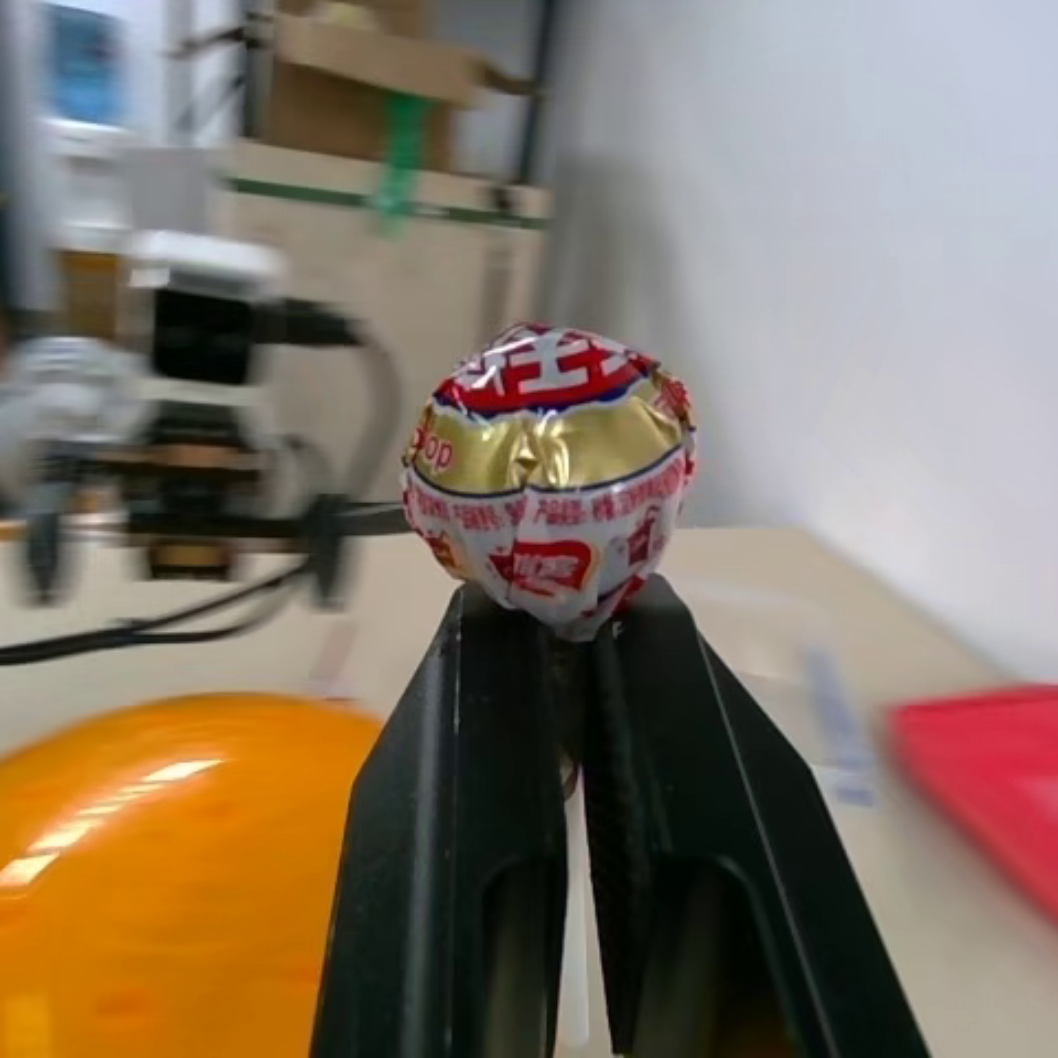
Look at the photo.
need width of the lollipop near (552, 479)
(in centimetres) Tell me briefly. From the image, the width of the lollipop near (552, 479) is estimated at 2.4 cm.
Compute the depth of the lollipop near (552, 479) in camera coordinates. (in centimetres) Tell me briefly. In camera coordinates, the lollipop near (552, 479) has a depth of 6.8 cm.
